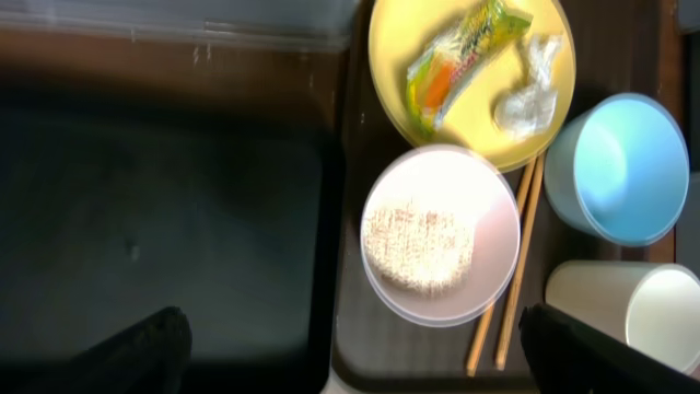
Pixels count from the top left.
Along the gripper's own axes, the plate at <411, 21> is offset from the fingertips by 5 cm to the right, 7 cm up and 25 cm forward.
